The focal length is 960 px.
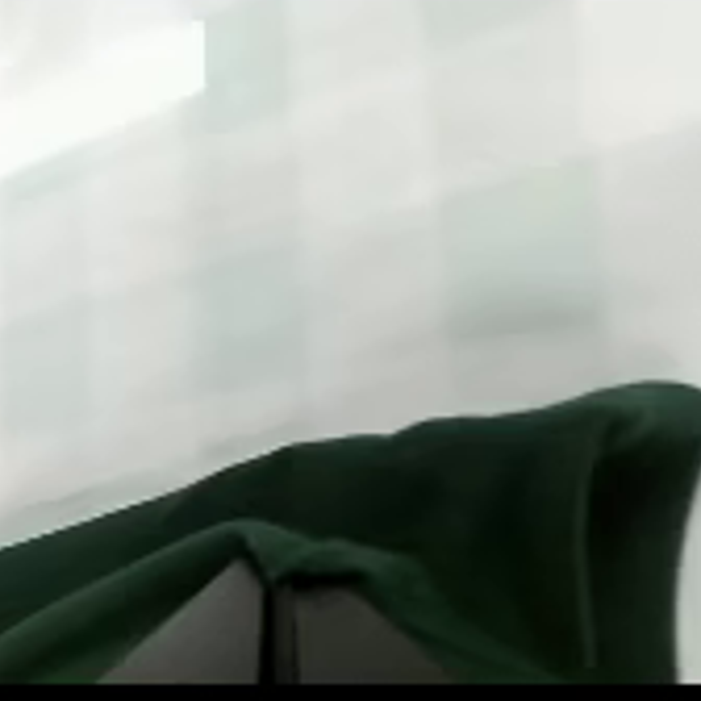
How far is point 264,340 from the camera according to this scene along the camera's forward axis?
0.876ft

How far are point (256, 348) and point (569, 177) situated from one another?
0.094 m

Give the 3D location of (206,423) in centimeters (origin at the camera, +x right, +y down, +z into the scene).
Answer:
(-4.1, 2.1, 27.2)

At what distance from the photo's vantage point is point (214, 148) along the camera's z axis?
0.286m

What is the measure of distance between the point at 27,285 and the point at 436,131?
0.149 m

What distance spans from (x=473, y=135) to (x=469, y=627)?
121 millimetres

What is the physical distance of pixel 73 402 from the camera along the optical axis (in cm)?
29.8

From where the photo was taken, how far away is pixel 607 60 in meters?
0.235

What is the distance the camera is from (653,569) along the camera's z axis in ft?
0.693

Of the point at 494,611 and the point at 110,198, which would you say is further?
the point at 110,198

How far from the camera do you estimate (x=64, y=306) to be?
30.6cm

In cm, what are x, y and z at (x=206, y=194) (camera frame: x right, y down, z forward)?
(-4.3, -4.7, 28.4)

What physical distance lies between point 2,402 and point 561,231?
0.192 metres

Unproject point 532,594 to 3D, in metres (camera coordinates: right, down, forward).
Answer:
(0.041, 0.055, 0.219)

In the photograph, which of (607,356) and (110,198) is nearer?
(607,356)

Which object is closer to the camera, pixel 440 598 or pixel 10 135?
pixel 440 598

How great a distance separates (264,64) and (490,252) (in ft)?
0.311

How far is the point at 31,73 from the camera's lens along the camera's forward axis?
1.087 ft

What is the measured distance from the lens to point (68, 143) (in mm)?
317

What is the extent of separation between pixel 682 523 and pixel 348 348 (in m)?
0.091

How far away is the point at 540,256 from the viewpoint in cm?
23.4
